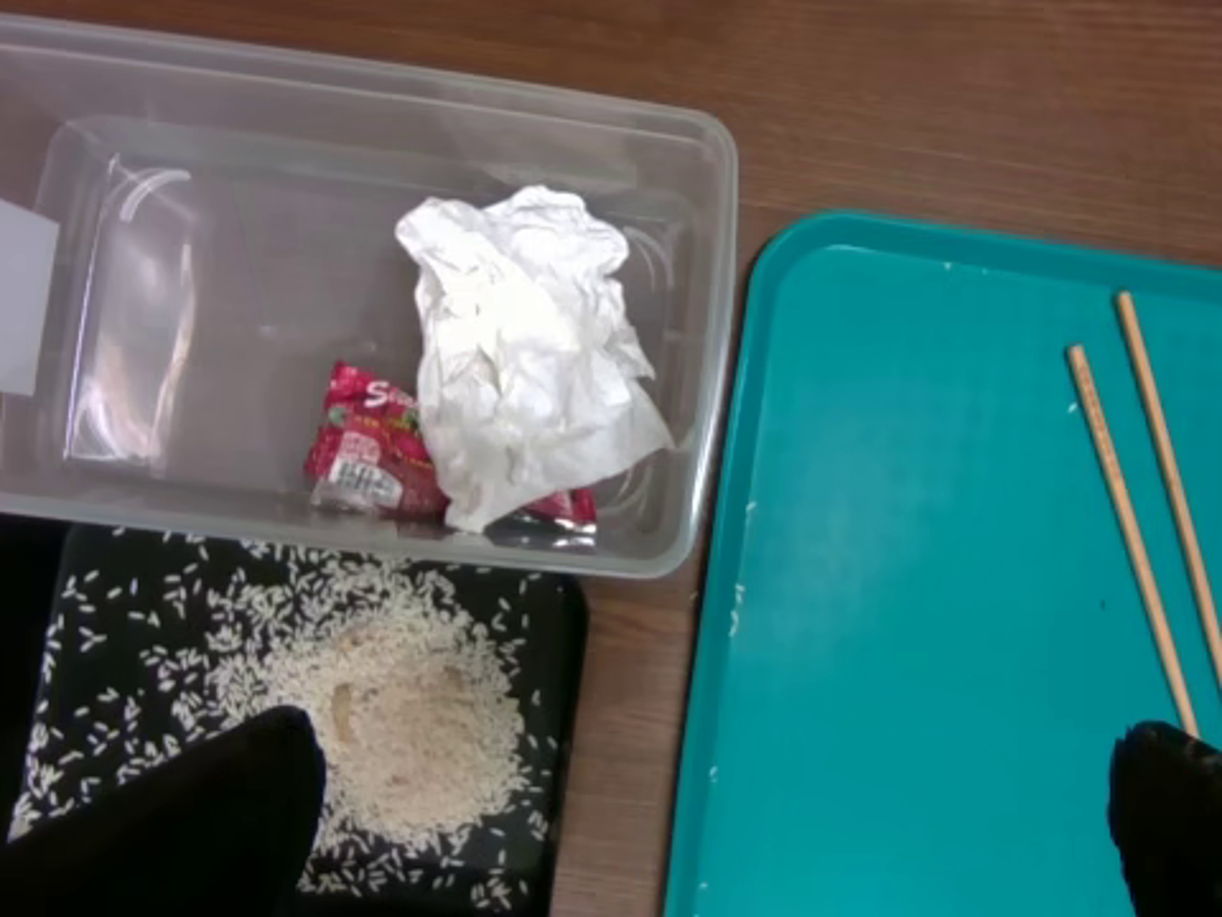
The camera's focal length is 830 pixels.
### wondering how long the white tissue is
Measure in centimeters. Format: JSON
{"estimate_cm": 13.8}

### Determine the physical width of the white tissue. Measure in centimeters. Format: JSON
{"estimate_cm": 9.8}

